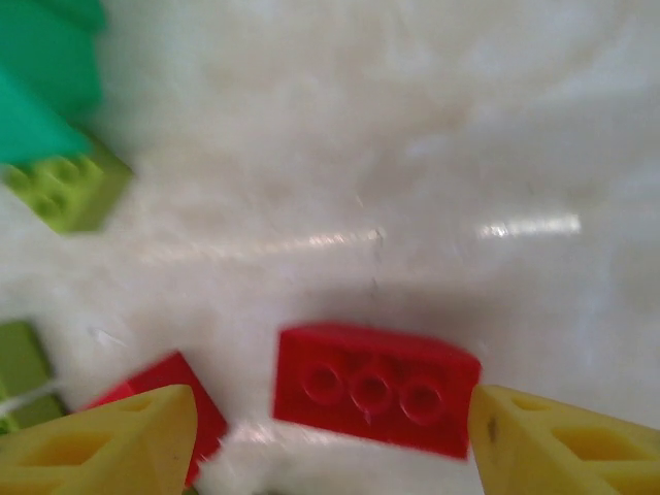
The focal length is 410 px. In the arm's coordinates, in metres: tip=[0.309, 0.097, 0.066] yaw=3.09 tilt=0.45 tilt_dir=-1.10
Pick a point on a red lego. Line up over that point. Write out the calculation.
Red lego: pixel (388, 387)
Going straight down, the gripper lands at: (358, 356)
Offset right in the picture: about 0.009 m
Offset up in the picture: about -0.009 m
Picture right, in the arm's axes = (cos(yaw), sin(yaw)) = (cos(3.09), sin(3.09)) = (-0.999, 0.052)
Picture up, in the arm's axes = (-sin(yaw), cos(yaw)) = (-0.052, -0.999)
Move = offset right * picture right + offset up * picture up = 0.009 * (-0.999, 0.052) + (-0.009) * (-0.052, -0.999) = (-0.009, 0.009) m
Goal = tip + move = (0.309, 0.097) + (-0.009, 0.009) = (0.300, 0.106) m
Length of the move = sqrt((-0.009)^2 + 0.009^2) = 0.013 m
Already lined up (within 0.02 m)? 0.013 < 0.02, so yes
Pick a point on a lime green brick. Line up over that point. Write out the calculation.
Lime green brick: pixel (72, 193)
Going straight down, the gripper lands at: (358, 356)
Offset right in the picture: about -0.107 m
Offset up in the picture: about 0.054 m
Picture right, in the arm's axes = (cos(yaw), sin(yaw)) = (cos(3.09), sin(3.09)) = (-0.999, 0.052)
Picture up, in the arm's axes = (-sin(yaw), cos(yaw)) = (-0.052, -0.999)
Move = offset right * picture right + offset up * picture up = -0.107 * (-0.999, 0.052) + 0.054 * (-0.052, -0.999) = (0.104, -0.060) m
Goal = tip + move = (0.309, 0.097) + (0.104, -0.060) = (0.413, 0.037) m
Length of the move = sqrt(0.104^2 + (-0.060)^2) = 0.120 m
Already lined up (within 0.02 m)? 0.120 >= 0.02, so no
